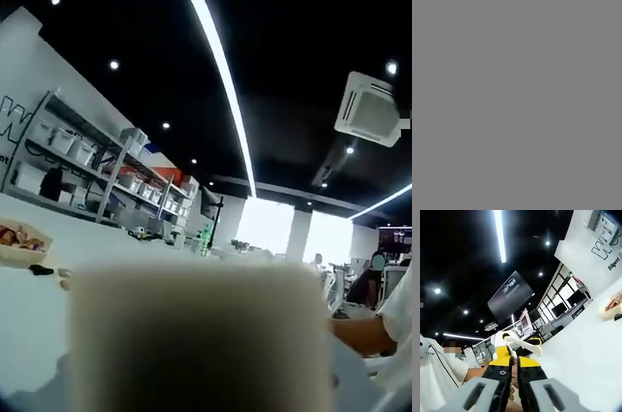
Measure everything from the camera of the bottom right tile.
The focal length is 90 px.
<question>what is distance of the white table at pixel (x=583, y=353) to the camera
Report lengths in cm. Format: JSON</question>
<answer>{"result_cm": 18}</answer>
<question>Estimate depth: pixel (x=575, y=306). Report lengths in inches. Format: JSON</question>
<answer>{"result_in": 84}</answer>
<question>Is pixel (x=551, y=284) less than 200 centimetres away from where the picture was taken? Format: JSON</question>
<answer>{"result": false}</answer>
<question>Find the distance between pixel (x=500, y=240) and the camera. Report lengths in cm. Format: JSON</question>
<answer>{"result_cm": 134}</answer>
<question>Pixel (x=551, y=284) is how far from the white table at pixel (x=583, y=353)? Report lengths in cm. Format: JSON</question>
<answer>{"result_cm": 458}</answer>
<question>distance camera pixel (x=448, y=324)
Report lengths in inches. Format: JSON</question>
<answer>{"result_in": 114}</answer>
